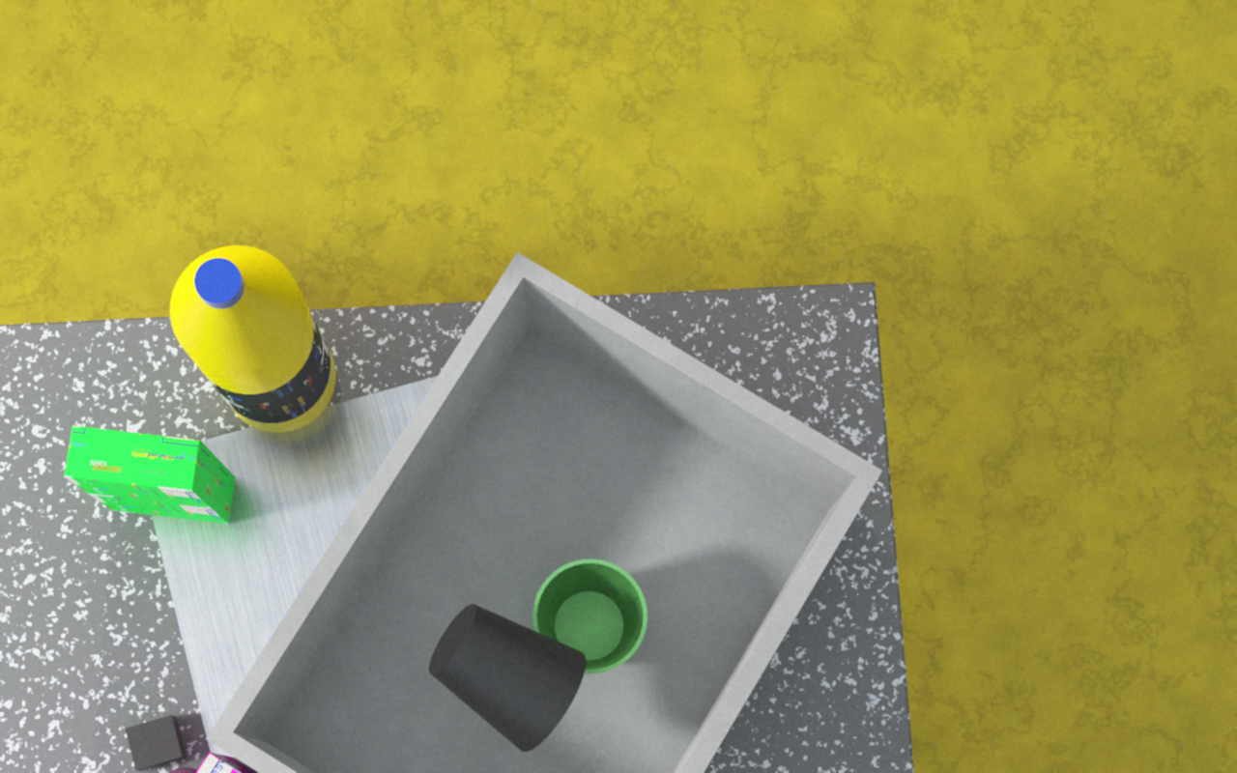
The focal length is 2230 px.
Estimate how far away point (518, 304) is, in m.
1.629
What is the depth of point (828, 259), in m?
2.574
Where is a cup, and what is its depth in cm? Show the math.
Pixel: (508, 673)
Endpoints: (446, 631), (566, 711)
Apparent span = sqrt((566 - 446)**2 + (711 - 631)**2) = 144 px
Real span ~ 10.2 cm
Distance = focal length * real span / apparent span = 2230 * 10.2 / 144 = 158.0 cm
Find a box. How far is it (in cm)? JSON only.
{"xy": [150, 474], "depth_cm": 154.6}
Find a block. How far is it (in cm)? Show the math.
Pixel: (156, 743)
Endpoints: (131, 750), (181, 735)
Apparent span = sqrt((181 - 131)**2 + (750 - 735)**2) = 52 px
Real span ~ 3.8 cm
Distance = focal length * real span / apparent span = 2230 * 3.8 / 52 = 163.0 cm
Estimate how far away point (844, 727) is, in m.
1.690
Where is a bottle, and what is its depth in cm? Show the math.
Pixel: (253, 337)
Endpoints: (207, 378), (303, 300)
Apparent span = sqrt((303 - 207)**2 + (378 - 300)**2) = 124 px
Real span ~ 8.7 cm
Distance = focal length * real span / apparent span = 2230 * 8.7 / 124 = 156.5 cm
